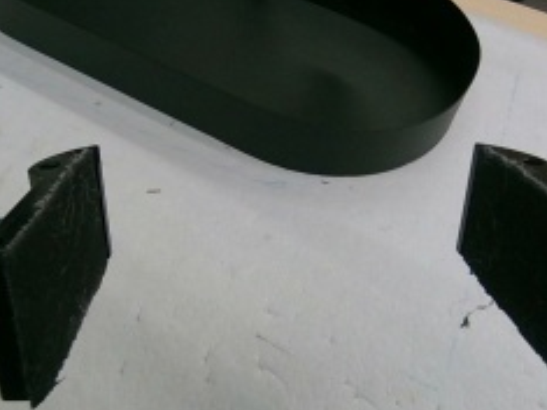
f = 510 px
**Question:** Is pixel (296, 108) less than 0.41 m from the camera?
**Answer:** Yes.

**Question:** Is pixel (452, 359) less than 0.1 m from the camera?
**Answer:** No.

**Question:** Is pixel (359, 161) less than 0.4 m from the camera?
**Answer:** Yes.

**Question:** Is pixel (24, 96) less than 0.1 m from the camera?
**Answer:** No.

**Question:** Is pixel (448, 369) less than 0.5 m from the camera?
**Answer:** Yes.

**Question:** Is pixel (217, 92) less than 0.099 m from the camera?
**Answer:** No.

